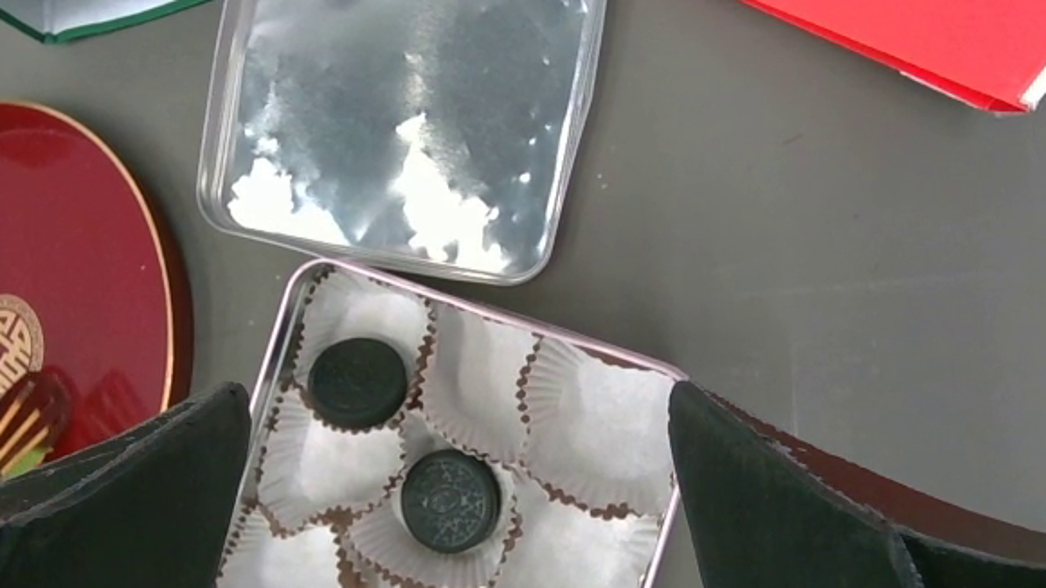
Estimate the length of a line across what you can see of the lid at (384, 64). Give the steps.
True size ≈ 19.1 cm
Edges: (218, 38), (592, 98)
Apparent size = sqrt((592 - 218)^2 + (98 - 38)^2) = 379 px
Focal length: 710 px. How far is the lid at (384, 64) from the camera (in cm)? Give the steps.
Depth = focal length * true size / apparent size = 710 * 19.1 / 379 = 35.8 cm
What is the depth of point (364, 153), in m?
0.35
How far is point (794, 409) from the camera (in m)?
0.29
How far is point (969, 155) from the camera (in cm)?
28.1
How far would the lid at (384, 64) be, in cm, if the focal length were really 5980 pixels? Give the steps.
Depth = focal length * true size / apparent size = 5980 * 19.1 / 379 = 301.4 cm
